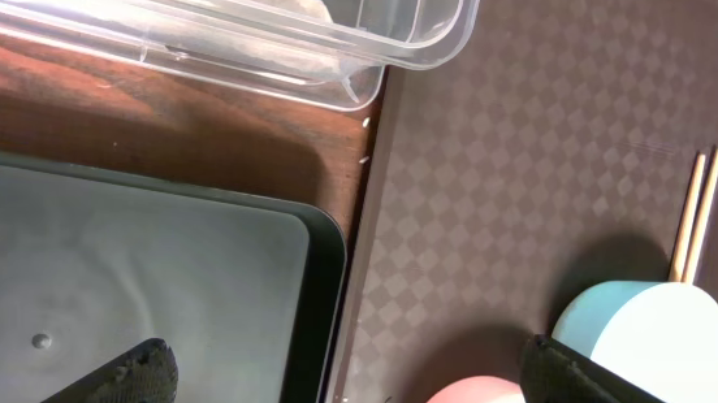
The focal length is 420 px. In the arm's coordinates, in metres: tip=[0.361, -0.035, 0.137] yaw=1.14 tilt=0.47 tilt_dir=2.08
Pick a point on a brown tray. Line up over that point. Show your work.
Brown tray: at (541, 137)
Spot straight below the gripper: (265, 250)
Gap right in the picture ≈ 0.178 m
Gap up in the picture ≈ 0.068 m
Picture right, in the arm's axes = (cos(yaw), sin(yaw)) = (cos(1.14), sin(1.14)) = (0.418, 0.909)
Picture up, in the arm's axes = (-sin(yaw), cos(yaw)) = (-0.909, 0.418)
Move = gap right * picture right + gap up * picture up = 0.178 * (0.418, 0.909) + 0.068 * (-0.909, 0.418) = (0.013, 0.190) m
Target = tip + move = (0.361, -0.035) + (0.013, 0.190) = (0.374, 0.155) m
Length of the move = sqrt(0.013^2 + 0.190^2) = 0.190 m
Lined up to begin with (within 0.02 m)? 0.190 >= 0.02, so no
